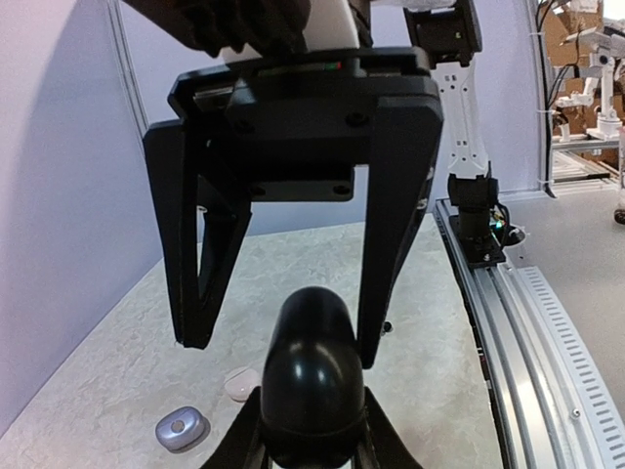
### Depth reading at the pinkish case seen at (242, 384)?
1) 22 cm
2) 37 cm
3) 13 cm
4) 64 cm
2

### Which is at a greater distance from the camera, the glossy black pebble-shaped charging case seen at (312, 381) or the lilac case seen at (180, 427)?
1) the glossy black pebble-shaped charging case
2) the lilac case
2

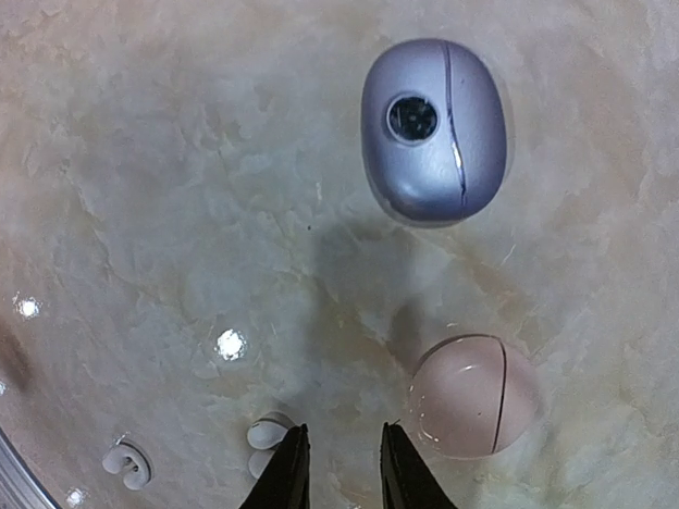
### Depth reading at the spot at (207, 480)?
1) 8 cm
2) 4 cm
3) 16 cm
4) 30 cm
3

### Which is at a greater distance from the camera, the lilac case seen at (434, 131) or the white earbud seen at (268, 435)?
1) the white earbud
2) the lilac case
1

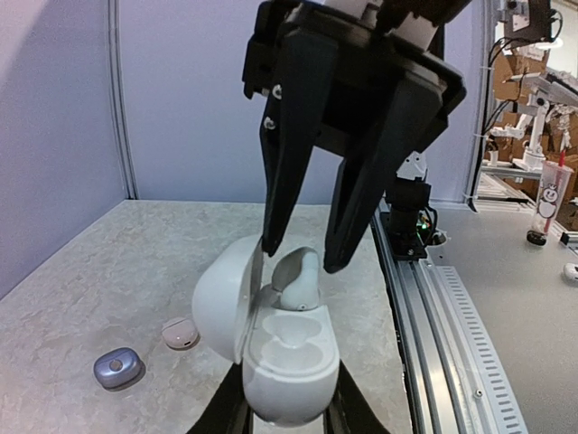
### Depth reading at the greyish-white earbud seen at (298, 281)?
1) 6 cm
2) 4 cm
3) 10 cm
3

### Which is at a greater distance from the camera, the purple case seen at (118, 367) or the spot at (245, 389)?
1) the purple case seen at (118, 367)
2) the spot at (245, 389)
1

